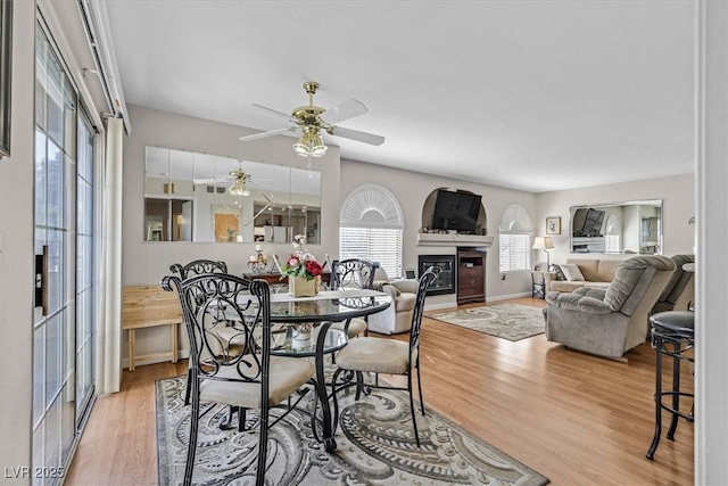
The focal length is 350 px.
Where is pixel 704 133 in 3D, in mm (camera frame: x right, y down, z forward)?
(548, -175, 556)

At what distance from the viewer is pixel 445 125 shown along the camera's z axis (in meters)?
3.97

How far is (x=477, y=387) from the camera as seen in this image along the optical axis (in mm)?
2961

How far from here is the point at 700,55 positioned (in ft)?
1.84

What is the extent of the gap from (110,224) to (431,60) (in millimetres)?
2885

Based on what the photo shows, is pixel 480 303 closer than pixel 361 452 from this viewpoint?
No

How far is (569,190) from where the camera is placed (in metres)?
8.02

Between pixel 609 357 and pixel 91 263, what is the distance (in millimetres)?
5034

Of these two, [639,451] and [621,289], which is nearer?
[639,451]

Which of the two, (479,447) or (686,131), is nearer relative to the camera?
(479,447)

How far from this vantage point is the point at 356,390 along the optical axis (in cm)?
280

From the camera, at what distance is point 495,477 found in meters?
1.83

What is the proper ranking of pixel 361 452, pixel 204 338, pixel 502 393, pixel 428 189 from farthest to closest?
pixel 428 189 > pixel 502 393 > pixel 361 452 > pixel 204 338

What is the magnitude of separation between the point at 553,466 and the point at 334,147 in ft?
13.4

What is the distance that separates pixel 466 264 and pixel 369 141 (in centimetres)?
484

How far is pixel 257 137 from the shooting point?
3045mm

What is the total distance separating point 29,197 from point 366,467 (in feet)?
6.39

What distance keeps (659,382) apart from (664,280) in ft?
6.89

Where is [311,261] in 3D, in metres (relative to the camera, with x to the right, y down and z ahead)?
(-0.39, 0.13, 2.54)

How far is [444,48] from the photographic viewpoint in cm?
243

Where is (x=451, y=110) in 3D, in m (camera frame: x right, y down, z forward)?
(0.89, -1.35, 3.54)

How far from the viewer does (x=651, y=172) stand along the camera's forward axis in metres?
6.19

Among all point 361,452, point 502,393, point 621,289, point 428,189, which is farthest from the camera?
point 428,189
